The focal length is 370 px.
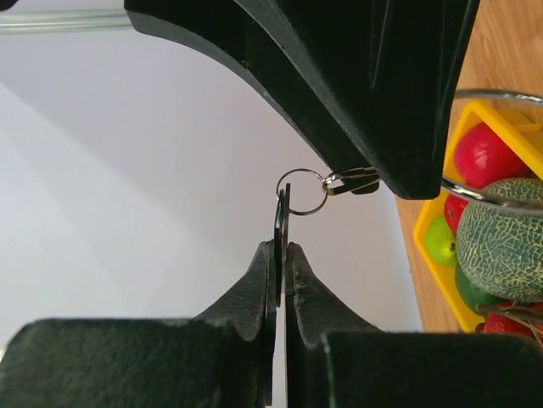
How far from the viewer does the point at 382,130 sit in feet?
0.344

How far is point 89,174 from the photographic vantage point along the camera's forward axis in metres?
0.754

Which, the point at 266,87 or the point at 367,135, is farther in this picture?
the point at 266,87

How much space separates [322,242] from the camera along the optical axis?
0.752 m

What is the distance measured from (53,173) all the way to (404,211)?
27.98 inches

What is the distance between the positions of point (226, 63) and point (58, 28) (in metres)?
0.861

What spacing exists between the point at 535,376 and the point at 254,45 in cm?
13.5

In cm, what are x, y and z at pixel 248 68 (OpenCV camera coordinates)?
(-0.9, -5.1, 13.8)

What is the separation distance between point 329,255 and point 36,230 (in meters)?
0.579

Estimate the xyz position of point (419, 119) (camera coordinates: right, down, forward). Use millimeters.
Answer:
(44, -25, 106)

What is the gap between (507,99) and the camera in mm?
418

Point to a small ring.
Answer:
(300, 191)

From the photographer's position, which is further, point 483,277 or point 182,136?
point 182,136

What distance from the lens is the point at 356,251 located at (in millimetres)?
753

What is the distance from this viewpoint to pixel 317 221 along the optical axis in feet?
2.497

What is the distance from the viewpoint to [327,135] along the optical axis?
5.73 inches

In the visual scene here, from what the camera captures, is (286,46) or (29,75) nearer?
(286,46)

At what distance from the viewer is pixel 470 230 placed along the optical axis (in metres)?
0.340
